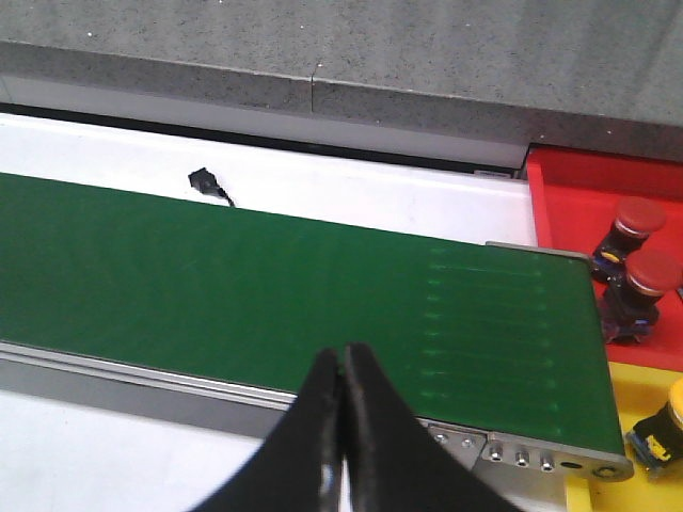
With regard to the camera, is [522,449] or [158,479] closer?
[522,449]

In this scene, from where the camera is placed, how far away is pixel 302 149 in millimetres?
588

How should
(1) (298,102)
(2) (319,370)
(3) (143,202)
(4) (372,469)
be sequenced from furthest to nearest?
(1) (298,102) → (3) (143,202) → (2) (319,370) → (4) (372,469)

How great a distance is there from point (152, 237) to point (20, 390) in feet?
0.460

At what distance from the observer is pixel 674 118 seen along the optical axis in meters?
0.478

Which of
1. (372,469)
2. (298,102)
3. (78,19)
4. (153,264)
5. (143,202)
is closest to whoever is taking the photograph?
(372,469)

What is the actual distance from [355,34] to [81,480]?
19.01 inches

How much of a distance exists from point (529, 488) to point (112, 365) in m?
0.276

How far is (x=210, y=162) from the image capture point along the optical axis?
22.43 inches

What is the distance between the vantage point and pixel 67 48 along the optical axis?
1.761 feet

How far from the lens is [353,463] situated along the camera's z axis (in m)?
0.084

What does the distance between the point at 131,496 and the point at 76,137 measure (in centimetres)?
41.4

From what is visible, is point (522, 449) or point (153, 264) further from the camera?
point (153, 264)

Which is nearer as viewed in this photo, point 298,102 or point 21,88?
point 298,102

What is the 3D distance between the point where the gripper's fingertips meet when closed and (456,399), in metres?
0.213

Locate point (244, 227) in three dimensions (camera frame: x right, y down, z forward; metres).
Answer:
(-0.071, -0.012, 0.401)

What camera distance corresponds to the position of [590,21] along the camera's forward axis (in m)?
0.611

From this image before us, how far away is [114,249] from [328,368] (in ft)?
1.068

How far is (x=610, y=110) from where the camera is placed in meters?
0.486

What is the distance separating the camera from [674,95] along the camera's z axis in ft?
1.659

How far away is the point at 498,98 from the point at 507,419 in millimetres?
310

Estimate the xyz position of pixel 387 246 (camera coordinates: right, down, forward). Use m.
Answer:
(0.037, 0.002, 0.392)

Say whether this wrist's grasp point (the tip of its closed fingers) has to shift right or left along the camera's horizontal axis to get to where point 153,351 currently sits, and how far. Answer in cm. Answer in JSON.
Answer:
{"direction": "left", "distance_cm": 11.7}

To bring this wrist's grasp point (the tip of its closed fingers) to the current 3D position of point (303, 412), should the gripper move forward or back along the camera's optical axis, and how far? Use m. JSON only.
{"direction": "back", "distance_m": 0.032}

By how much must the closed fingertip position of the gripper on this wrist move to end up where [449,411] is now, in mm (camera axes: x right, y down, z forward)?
(61, 65, 188)

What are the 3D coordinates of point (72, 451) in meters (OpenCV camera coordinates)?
(-0.177, 0.138, 0.352)

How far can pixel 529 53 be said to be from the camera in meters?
0.555
